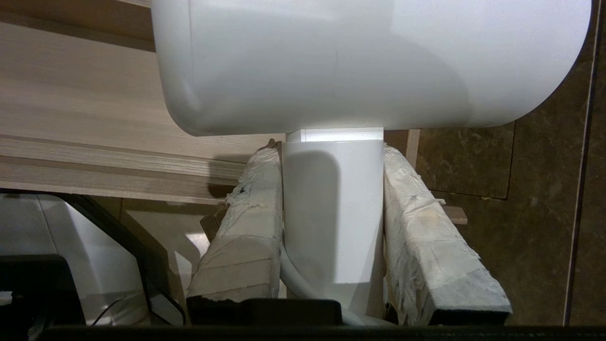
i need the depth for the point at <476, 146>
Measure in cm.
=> 45.9 cm.
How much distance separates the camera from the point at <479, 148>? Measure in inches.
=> 17.8 in.
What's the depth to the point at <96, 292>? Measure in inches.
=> 17.9 in.
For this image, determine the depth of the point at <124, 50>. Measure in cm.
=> 43.0 cm.
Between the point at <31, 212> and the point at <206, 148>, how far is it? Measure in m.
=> 0.259 m.
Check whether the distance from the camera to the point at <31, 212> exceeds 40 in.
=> No.
